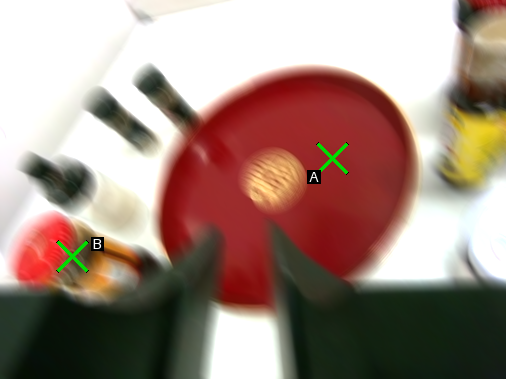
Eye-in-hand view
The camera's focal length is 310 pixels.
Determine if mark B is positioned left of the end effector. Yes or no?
yes
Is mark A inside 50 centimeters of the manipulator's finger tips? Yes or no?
yes
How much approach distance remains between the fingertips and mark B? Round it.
5 centimeters forward.
